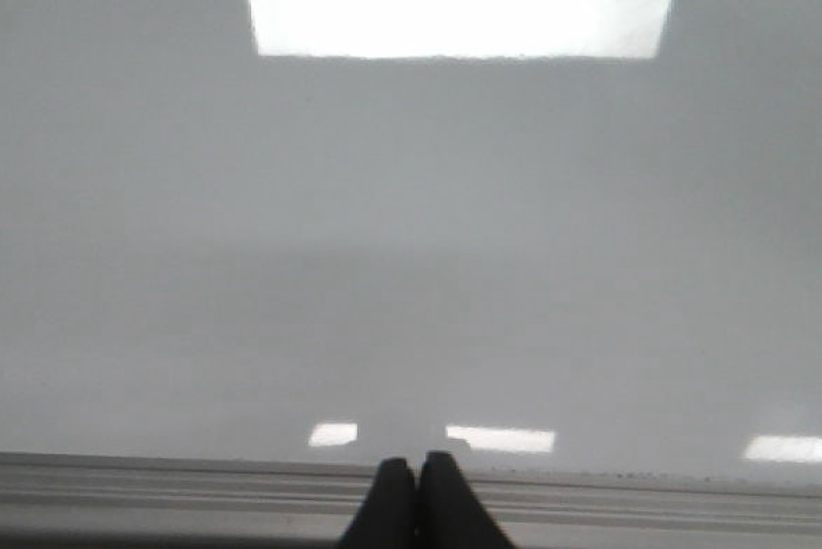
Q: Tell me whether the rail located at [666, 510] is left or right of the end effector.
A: Right.
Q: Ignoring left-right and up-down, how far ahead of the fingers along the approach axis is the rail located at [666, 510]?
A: 4.7cm.
